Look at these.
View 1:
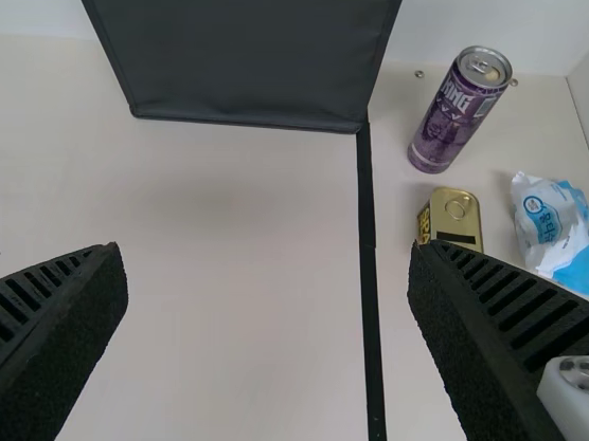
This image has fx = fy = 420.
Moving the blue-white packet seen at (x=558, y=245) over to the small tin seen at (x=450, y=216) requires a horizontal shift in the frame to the left.
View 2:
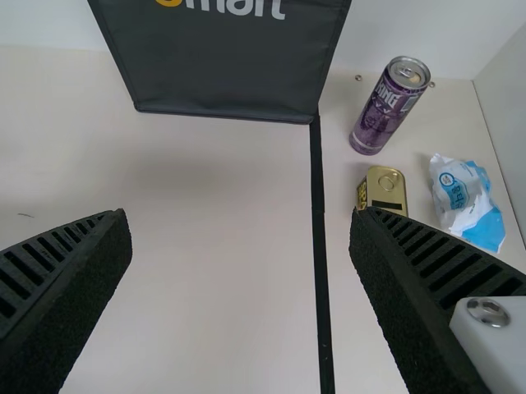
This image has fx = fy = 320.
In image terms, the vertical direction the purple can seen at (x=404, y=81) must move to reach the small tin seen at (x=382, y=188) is down.
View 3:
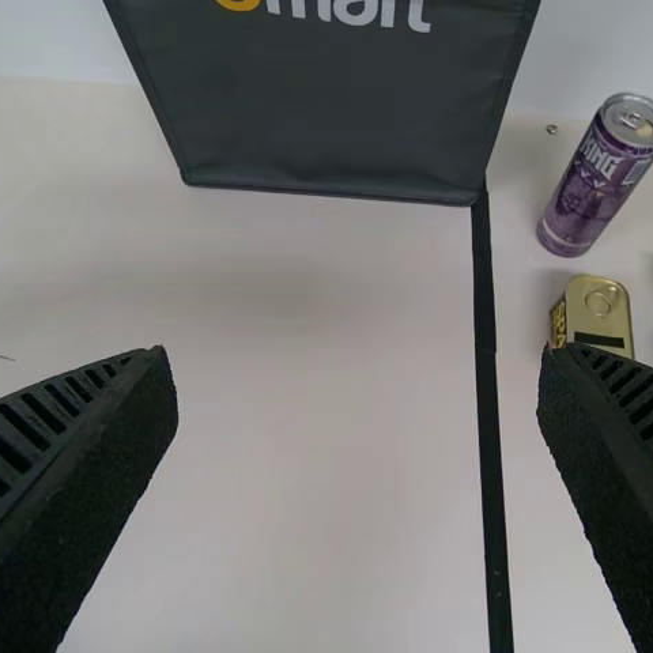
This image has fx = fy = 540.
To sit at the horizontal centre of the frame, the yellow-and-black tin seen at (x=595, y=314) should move left.
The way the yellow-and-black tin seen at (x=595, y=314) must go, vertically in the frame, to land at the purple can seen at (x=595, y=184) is up.
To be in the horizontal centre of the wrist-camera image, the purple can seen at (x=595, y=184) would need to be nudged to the left.
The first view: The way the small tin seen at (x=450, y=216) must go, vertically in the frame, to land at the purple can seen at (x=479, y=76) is up.
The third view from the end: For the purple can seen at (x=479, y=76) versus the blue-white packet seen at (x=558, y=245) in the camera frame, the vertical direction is up.
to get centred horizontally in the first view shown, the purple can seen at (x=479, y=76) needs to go left.
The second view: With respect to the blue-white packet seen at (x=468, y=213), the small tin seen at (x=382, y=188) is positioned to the left in the frame.
